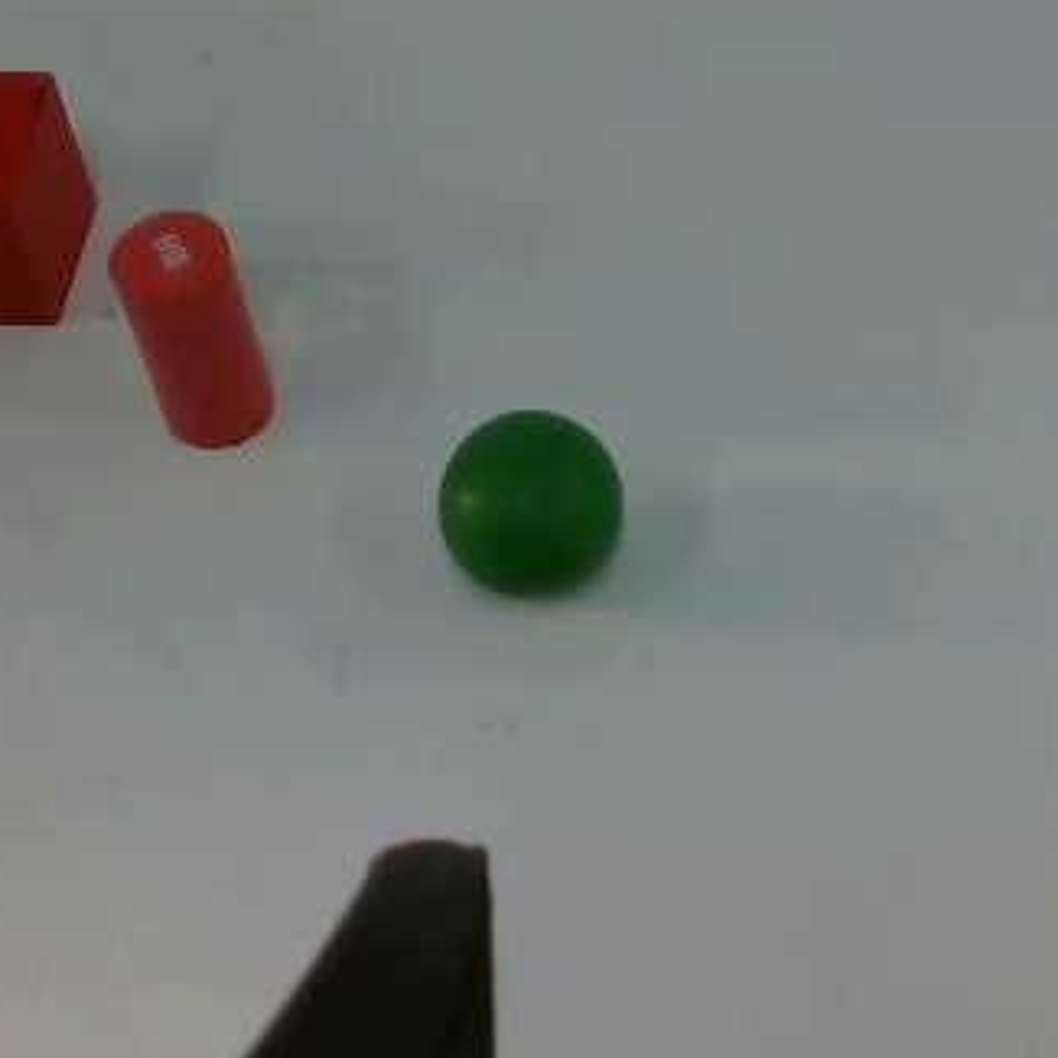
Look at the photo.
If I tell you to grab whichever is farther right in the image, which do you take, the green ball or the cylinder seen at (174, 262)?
the green ball
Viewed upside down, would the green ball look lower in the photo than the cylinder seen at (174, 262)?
no
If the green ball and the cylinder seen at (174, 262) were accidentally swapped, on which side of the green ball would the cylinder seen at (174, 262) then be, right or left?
right
